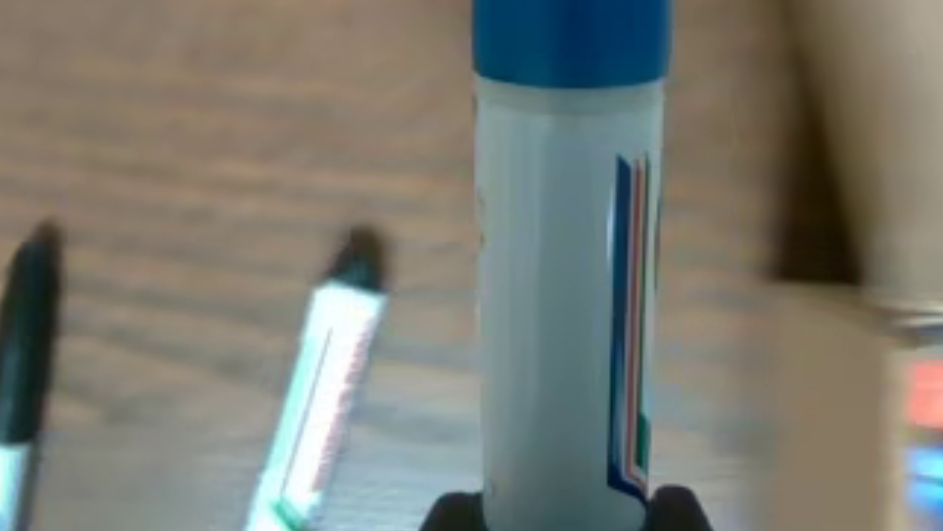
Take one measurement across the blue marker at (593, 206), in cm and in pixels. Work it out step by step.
Real size ≈ 1.4 cm
Edge pixels: (478, 206), (658, 206)
Size in pixels = 658 − 478 = 180 px
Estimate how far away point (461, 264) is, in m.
0.252
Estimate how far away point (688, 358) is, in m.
0.253
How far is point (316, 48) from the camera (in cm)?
25.1
